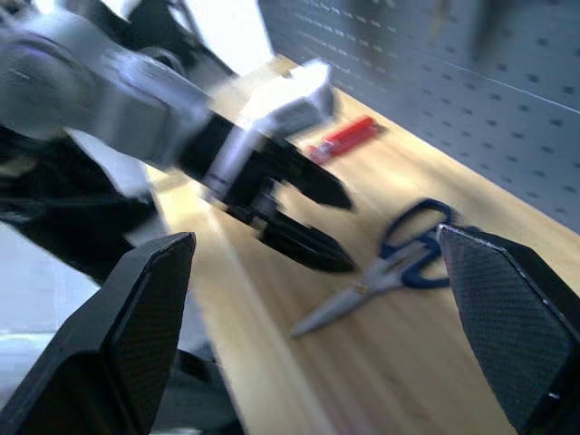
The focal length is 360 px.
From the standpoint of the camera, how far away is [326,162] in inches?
16.33

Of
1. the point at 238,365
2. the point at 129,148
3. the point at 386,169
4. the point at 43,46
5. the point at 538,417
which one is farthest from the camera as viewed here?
the point at 386,169

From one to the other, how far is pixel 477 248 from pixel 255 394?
233 millimetres

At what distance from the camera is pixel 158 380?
0.073 m

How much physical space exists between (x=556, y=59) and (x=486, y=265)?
23.4 cm

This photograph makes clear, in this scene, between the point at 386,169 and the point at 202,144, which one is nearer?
the point at 202,144

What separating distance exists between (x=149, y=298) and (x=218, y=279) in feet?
0.931

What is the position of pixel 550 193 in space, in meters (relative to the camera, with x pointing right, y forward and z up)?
(0.229, 0.304, 0.020)

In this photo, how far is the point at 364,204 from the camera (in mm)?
357

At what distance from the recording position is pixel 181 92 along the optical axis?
22.2 centimetres

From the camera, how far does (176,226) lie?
41.5 cm

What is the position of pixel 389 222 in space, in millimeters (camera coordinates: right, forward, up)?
(97, 334, -6)

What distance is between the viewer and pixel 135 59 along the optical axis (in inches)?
8.30

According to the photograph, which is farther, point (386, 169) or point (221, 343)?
point (386, 169)

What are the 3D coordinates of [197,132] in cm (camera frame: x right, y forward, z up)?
(-5.7, 23.3, 5.5)

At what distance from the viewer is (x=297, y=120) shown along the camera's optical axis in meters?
0.223

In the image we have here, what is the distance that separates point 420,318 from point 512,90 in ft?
0.629

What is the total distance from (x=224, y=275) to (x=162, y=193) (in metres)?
0.173

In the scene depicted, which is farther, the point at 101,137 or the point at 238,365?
the point at 238,365

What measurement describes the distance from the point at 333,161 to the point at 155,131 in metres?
0.234

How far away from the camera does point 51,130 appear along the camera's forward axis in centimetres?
21.1

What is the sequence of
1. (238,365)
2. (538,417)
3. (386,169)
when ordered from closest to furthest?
(538,417) < (238,365) < (386,169)

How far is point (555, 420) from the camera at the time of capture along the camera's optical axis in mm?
63
